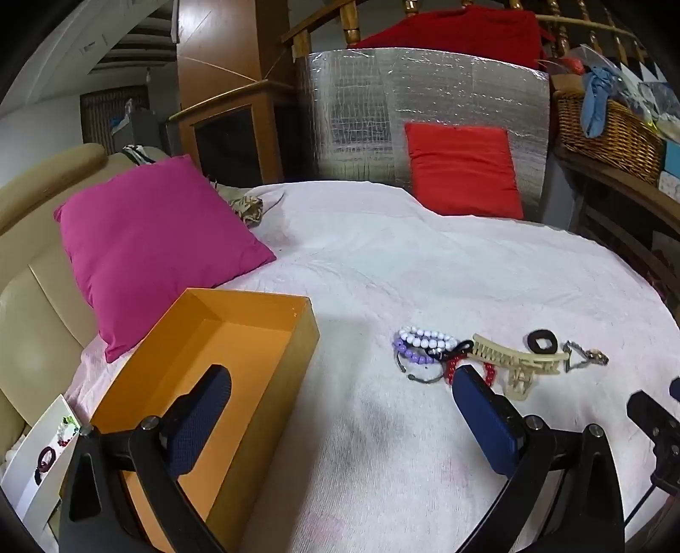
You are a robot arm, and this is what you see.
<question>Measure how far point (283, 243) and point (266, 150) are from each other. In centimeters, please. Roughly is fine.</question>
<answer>43</answer>
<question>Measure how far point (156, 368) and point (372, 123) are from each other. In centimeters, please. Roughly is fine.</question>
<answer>102</answer>
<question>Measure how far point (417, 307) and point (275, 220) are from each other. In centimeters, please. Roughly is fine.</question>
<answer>42</answer>
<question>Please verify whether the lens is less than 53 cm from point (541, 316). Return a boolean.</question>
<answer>true</answer>
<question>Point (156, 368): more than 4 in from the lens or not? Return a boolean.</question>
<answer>true</answer>
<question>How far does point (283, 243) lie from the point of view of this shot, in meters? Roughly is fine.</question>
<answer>0.60</answer>
